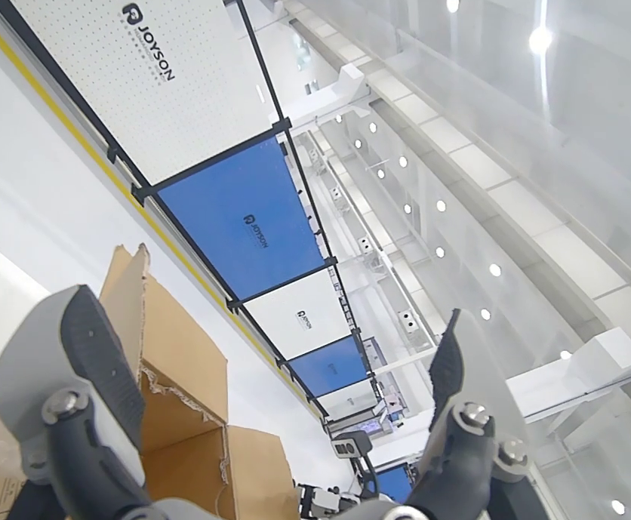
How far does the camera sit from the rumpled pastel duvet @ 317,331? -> Not in frame
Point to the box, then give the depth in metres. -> 176,349, 0.47 meters
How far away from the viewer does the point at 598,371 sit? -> Approx. 4.86 meters
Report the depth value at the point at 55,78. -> Approx. 1.86 meters
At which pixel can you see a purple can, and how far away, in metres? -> Purple can not visible
